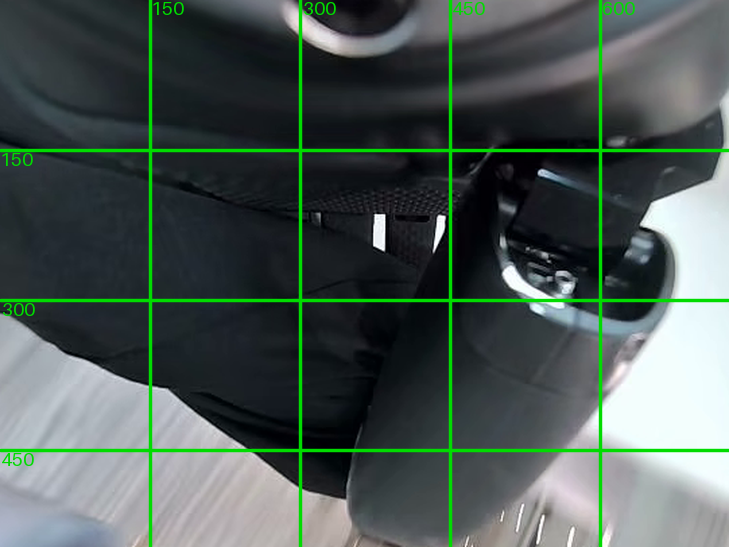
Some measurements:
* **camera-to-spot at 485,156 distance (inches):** 3
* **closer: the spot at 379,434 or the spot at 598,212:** spot at 598,212
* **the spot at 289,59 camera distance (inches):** 2
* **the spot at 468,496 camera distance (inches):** 3
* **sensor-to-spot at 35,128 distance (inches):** 4
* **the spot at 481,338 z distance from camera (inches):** 3
